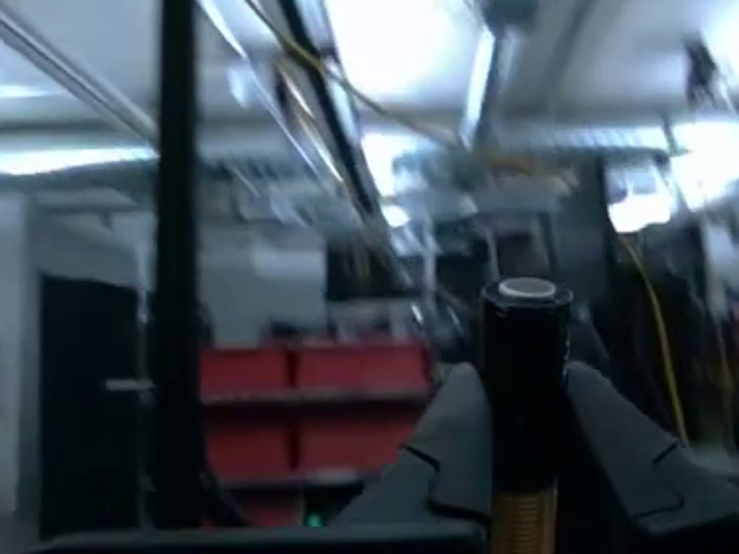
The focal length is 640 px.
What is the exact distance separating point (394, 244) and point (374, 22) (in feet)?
6.194

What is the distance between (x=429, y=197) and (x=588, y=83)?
4.621ft

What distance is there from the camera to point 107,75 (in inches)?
151.71

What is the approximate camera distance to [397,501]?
0.064 meters

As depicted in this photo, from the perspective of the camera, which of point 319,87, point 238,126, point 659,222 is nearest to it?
point 319,87

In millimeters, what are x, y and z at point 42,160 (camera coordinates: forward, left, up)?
(4558, 2157, 778)

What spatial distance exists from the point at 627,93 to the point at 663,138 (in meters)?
0.563

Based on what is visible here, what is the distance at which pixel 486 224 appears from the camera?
4.732 m

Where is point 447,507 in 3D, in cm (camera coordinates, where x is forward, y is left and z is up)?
(6.1, -0.8, -2.2)

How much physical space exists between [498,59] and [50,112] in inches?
113.60

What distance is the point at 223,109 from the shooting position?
13.591 feet

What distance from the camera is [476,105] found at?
390.3 centimetres

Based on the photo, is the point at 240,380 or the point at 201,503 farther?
the point at 240,380

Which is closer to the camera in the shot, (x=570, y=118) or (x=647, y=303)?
(x=647, y=303)

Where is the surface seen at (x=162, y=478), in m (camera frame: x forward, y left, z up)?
(0.641, 0.197, -0.194)

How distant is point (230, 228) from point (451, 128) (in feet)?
6.050

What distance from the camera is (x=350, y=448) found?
255.8cm

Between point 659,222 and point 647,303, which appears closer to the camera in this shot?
point 647,303

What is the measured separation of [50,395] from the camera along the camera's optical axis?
3511 millimetres

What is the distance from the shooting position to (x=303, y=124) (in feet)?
13.482

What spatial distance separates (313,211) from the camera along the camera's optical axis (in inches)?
195.39

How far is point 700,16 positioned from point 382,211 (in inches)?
98.01

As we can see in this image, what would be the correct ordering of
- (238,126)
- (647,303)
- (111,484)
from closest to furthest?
(647,303)
(111,484)
(238,126)
